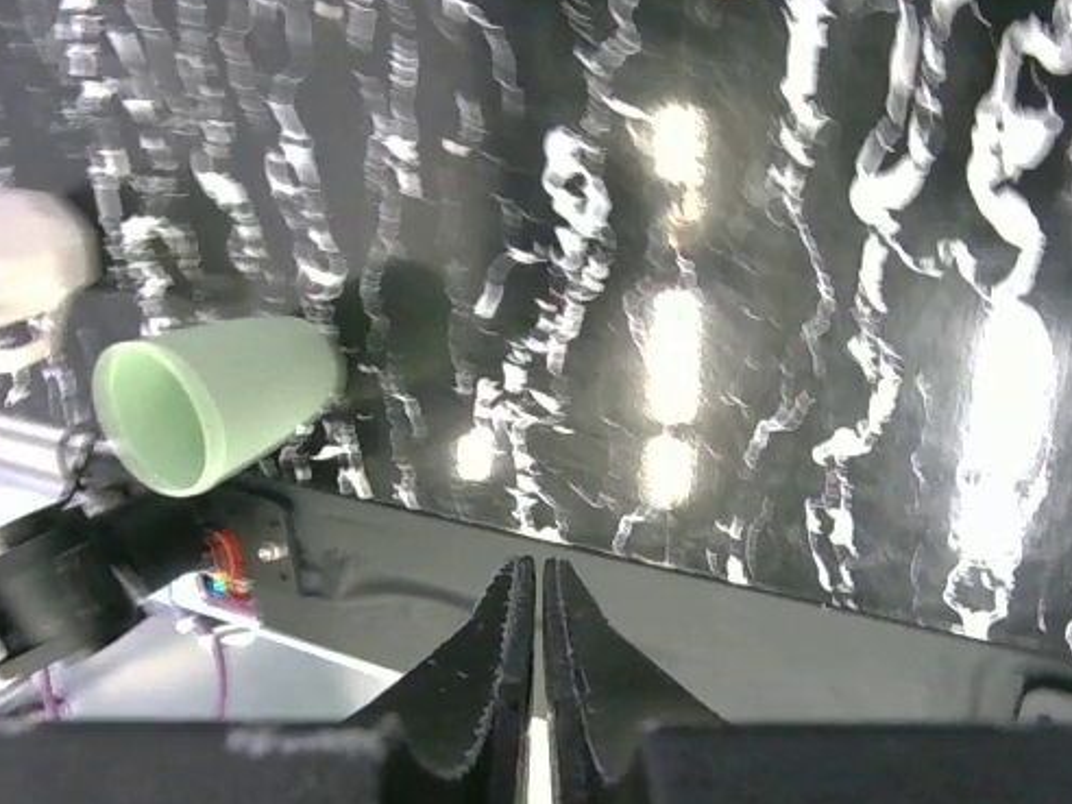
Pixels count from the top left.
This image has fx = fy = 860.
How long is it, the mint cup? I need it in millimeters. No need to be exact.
124 millimeters
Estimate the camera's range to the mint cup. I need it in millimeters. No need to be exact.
381 millimeters
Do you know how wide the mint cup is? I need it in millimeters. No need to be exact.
72 millimeters
